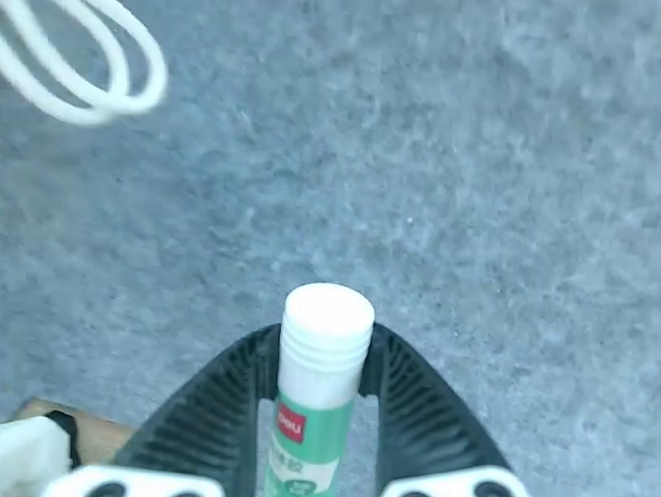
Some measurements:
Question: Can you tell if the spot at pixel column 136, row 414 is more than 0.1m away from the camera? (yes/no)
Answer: yes

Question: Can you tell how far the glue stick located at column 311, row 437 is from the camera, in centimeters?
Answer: 11.8cm

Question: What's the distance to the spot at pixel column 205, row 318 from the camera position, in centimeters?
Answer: 21.7cm

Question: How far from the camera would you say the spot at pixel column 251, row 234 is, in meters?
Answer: 0.209m

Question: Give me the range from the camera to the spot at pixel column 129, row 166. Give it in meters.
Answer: 0.224m

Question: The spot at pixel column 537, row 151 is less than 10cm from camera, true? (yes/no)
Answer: no

